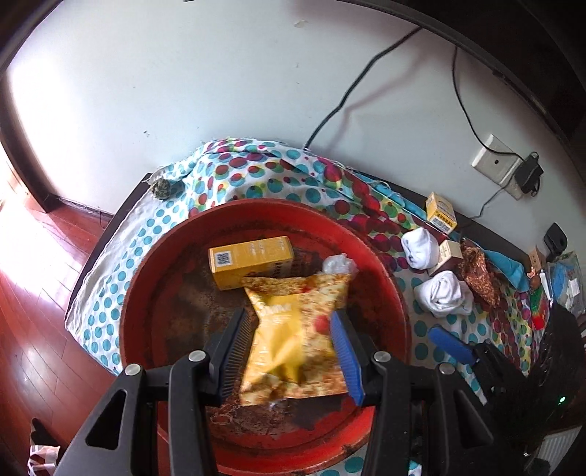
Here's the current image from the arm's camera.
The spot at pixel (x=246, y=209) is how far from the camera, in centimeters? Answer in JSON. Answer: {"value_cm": 28.8}
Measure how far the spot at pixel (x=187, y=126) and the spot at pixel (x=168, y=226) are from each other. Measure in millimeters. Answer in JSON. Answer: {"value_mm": 233}
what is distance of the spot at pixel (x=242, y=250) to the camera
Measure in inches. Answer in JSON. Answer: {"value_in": 9.1}
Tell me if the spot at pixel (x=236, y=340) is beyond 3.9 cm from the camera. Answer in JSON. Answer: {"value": true}
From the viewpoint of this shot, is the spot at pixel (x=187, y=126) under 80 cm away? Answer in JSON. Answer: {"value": true}
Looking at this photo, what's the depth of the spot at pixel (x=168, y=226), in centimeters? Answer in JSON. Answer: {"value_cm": 45.7}
